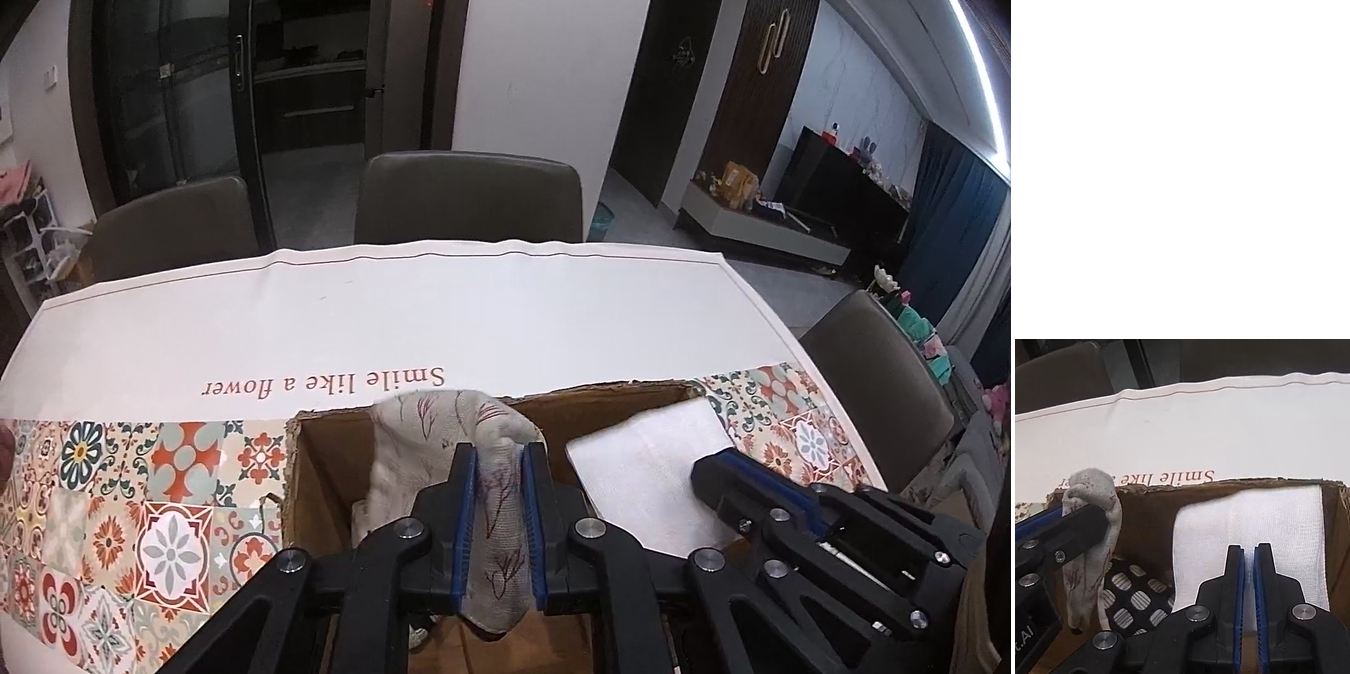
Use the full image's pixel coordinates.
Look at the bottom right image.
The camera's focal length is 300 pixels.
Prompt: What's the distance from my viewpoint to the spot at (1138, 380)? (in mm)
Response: 1642mm

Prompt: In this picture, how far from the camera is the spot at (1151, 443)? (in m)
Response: 0.499m

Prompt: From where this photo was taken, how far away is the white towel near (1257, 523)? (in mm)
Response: 137mm

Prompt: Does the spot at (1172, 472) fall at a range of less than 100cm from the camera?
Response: yes

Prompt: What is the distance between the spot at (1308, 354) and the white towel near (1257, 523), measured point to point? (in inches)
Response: 20.9in

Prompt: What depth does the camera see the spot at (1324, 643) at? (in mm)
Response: 64mm

